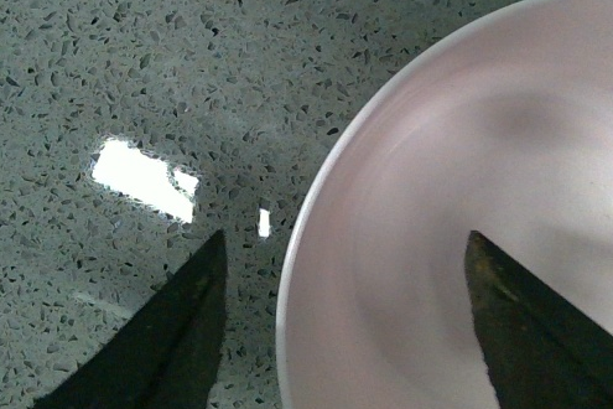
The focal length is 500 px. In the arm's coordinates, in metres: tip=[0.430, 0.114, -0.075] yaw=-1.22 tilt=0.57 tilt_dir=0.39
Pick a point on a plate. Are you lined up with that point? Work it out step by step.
Plate: pixel (536, 131)
Where the gripper would land: (330, 228)
Error right in the image ≈ 0.049 m
Error up in the image ≈ 0.025 m
Image right, in the arm's axes = (cos(yaw), sin(yaw)) = (cos(-1.22), sin(-1.22)) = (0.344, -0.939)
Image up, in the arm's axes = (-sin(yaw), cos(yaw)) = (0.939, 0.344)
Move = error right * image right + error up * image up = 0.049 * (0.344, -0.939) + 0.025 * (0.939, 0.344) = (0.040, -0.037) m
New position = tip + move = (0.430, 0.114) + (0.040, -0.037) = (0.470, 0.077) m
Distance to move = sqrt(0.040^2 + (-0.037)^2) = 0.054 m
Lined up (within 0.02 m)? 0.054 >= 0.02, so no
